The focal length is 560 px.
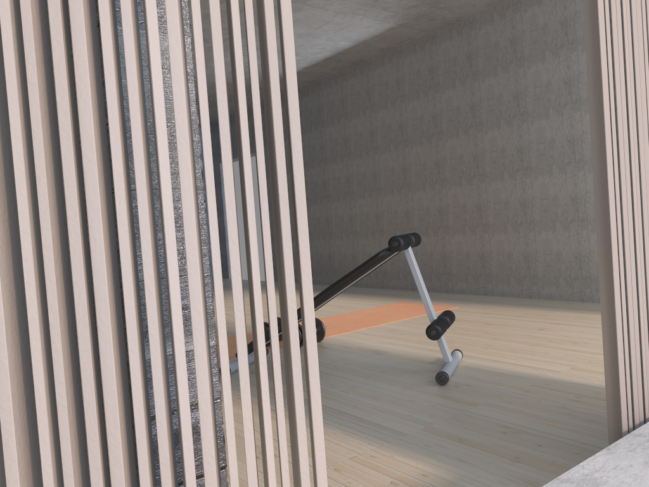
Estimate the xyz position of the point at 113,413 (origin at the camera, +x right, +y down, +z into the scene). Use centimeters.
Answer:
(-25, 20, 66)

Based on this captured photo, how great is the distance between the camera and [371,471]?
6.15ft

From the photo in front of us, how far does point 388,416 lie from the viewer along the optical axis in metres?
2.38

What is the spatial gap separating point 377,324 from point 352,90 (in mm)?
3573

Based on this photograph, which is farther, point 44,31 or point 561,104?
point 561,104

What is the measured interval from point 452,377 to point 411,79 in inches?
164

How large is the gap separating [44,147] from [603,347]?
140 cm

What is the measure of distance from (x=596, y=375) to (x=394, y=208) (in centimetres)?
401

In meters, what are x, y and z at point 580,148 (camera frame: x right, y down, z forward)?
(2.17, -0.80, 4.75)

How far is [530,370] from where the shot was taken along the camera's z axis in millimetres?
2907

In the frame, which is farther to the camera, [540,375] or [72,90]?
[540,375]

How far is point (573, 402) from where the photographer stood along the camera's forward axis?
2.39 meters

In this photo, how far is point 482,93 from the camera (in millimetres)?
5485

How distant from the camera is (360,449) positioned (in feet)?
6.77

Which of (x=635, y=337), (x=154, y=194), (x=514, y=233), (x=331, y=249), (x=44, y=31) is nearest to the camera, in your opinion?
(x=44, y=31)

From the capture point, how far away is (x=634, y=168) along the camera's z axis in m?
1.48

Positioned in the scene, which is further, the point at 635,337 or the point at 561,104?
the point at 561,104

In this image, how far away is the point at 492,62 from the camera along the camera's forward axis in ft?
17.6

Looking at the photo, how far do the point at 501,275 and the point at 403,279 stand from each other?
135 cm

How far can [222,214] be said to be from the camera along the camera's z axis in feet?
32.9

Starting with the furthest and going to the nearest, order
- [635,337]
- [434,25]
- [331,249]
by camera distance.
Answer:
[331,249]
[434,25]
[635,337]

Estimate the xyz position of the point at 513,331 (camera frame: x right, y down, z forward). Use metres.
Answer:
(1.30, 0.61, 3.89)

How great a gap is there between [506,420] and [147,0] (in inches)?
81.6
